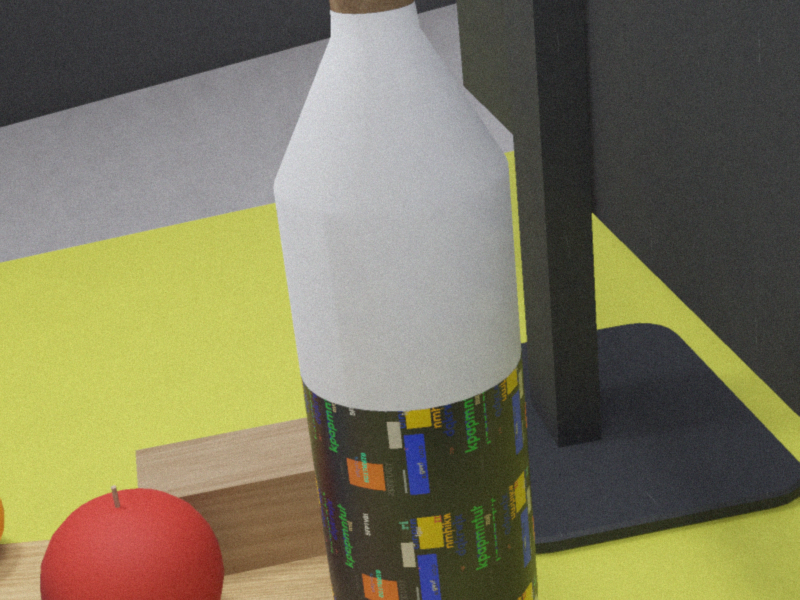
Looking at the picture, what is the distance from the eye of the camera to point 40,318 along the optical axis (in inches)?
39.52

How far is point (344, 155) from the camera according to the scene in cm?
45.9

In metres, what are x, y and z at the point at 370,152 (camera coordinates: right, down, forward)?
(-0.010, -0.051, 0.457)

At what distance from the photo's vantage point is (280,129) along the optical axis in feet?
11.749

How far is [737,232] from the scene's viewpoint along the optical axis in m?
0.508

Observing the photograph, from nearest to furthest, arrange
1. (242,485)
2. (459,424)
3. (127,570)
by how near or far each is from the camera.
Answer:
(459,424) < (127,570) < (242,485)

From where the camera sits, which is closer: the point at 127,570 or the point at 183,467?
the point at 127,570

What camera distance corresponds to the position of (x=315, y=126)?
468 mm

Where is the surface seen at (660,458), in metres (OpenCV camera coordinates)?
(0.141, 0.086, 0.716)

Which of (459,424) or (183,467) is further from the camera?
(183,467)

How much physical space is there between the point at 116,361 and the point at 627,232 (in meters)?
0.424

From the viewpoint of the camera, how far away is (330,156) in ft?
1.516

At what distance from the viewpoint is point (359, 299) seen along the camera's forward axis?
0.471 m

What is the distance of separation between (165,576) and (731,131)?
0.990ft

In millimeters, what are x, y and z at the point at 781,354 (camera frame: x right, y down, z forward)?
(140, 20, 487)

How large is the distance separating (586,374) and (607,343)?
0.131m

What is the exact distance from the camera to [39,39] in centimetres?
390.0

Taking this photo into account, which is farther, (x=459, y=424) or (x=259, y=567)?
(x=259, y=567)

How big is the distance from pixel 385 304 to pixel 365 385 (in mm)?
35

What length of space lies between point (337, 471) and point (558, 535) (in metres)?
0.187

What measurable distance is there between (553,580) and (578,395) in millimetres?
120

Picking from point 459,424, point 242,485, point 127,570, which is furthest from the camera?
point 242,485

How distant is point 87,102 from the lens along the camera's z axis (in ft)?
13.281
